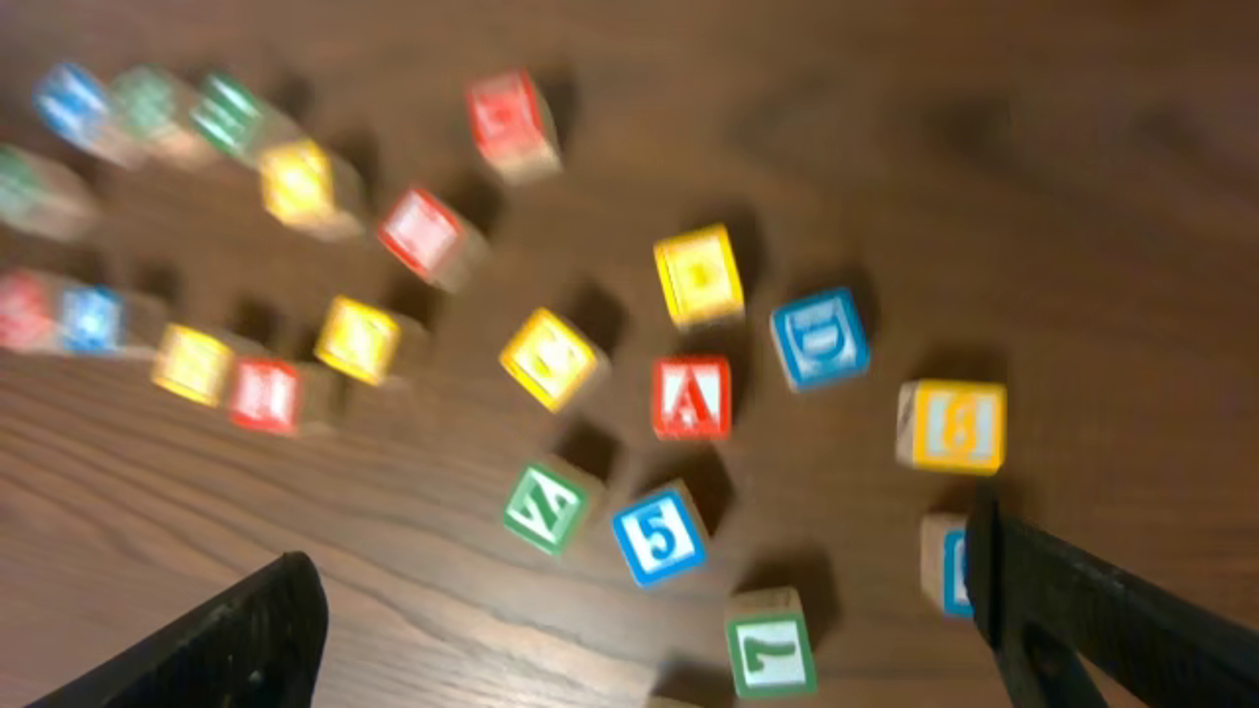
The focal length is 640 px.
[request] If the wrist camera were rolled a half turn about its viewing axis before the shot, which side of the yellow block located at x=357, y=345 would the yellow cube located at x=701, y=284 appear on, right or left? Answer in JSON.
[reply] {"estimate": "left"}
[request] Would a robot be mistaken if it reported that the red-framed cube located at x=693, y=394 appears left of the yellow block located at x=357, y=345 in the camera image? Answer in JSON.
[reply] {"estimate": "yes"}
